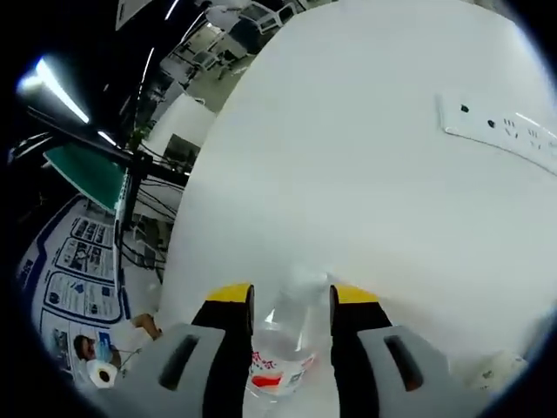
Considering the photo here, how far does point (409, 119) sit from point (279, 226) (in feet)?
0.571

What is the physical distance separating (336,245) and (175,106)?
1.872 metres

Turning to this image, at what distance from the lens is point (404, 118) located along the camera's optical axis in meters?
0.139

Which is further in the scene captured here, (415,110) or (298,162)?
(298,162)

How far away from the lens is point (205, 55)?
2.694m

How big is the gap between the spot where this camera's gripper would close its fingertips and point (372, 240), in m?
0.063

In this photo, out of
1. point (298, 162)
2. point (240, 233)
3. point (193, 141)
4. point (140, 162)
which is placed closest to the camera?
point (298, 162)

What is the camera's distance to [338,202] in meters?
0.161

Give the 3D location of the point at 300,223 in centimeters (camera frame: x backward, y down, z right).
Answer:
(-18.0, 2.0, 1.3)

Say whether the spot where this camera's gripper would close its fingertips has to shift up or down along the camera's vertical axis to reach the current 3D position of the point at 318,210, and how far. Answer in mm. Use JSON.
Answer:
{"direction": "up", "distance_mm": 49}

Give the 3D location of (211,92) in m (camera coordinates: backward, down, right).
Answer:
(-3.049, -2.265, -1.569)

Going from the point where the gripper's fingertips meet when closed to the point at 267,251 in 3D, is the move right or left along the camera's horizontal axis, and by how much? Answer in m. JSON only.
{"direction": "left", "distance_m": 0.033}

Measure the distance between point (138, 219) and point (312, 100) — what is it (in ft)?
7.150

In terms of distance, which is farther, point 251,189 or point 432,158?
point 251,189

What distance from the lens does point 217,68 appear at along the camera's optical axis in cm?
310.3

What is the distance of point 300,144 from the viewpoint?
208 mm

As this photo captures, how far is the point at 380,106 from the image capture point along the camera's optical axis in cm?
15.8

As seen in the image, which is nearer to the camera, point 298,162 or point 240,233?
point 298,162

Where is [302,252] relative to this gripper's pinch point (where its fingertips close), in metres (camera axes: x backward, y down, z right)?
(-0.042, -0.009, 0.003)

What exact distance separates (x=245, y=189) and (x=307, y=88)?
17.4 cm

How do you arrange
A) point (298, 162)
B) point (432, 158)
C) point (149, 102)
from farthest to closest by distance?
point (149, 102), point (298, 162), point (432, 158)

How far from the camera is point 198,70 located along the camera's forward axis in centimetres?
356.6

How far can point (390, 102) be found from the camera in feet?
0.496

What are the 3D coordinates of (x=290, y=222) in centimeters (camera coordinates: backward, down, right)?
(-18.7, 2.0, 0.3)

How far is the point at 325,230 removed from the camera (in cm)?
16.1

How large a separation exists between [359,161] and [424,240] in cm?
9.2

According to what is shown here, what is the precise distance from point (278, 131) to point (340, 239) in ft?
0.548
